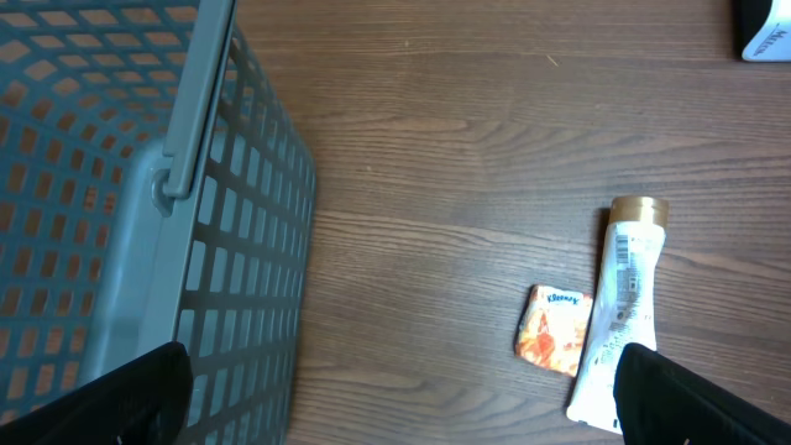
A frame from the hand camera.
- fingertip plane to the gold cap at [644, 209]: 26 cm
- L/R of the gold cap at [644, 209] w.r.t. gripper: right
